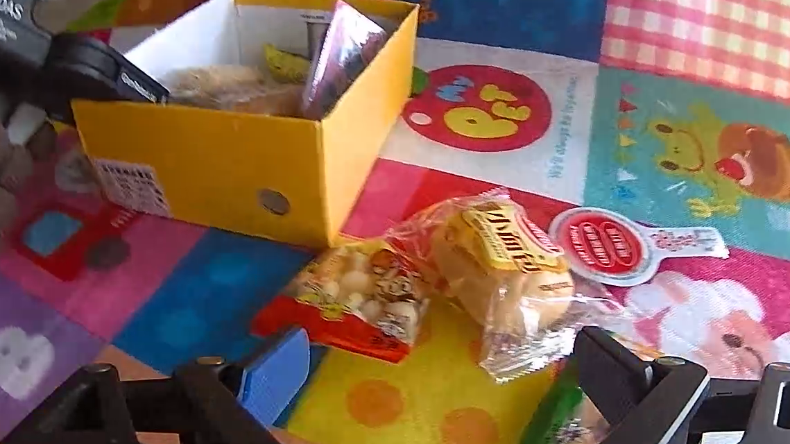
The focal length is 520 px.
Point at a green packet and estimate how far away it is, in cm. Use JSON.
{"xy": [564, 427], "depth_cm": 18.6}
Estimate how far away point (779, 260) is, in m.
0.286
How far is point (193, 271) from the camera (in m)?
0.250
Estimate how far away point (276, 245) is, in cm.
27.0
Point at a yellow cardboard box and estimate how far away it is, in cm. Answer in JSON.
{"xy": [268, 176], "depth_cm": 23.9}
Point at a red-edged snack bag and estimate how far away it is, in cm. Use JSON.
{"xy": [361, 298], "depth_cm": 22.2}
